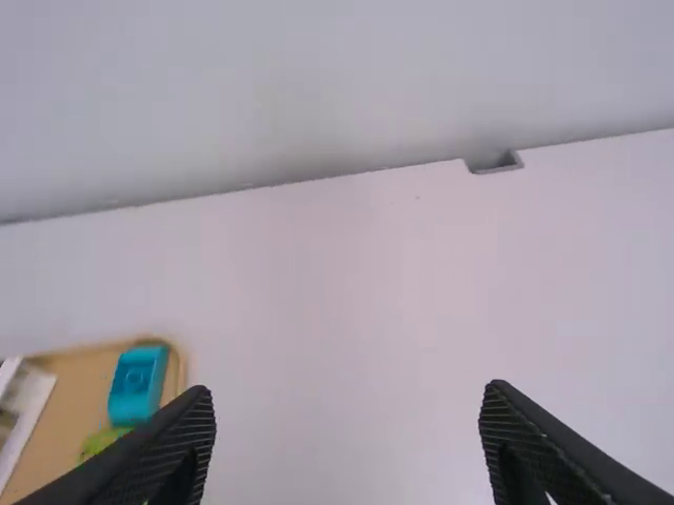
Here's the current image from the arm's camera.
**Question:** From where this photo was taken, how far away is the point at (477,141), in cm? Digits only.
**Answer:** 50.4

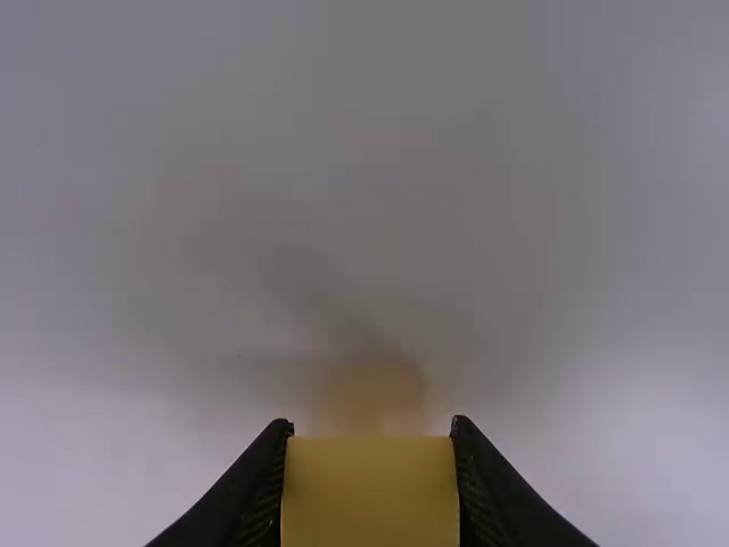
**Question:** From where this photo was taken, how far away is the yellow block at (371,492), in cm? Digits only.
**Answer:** 8.1

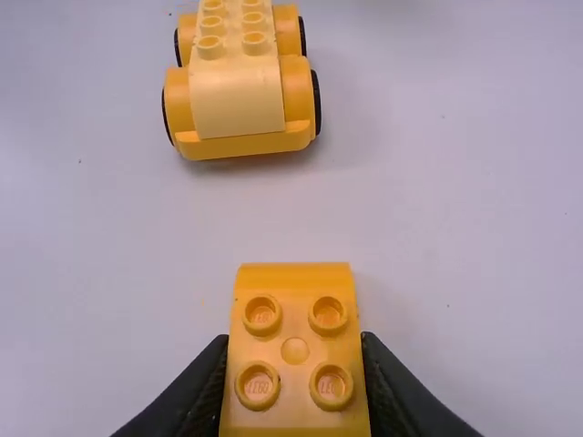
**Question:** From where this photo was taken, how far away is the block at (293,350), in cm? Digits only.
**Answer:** 8.3

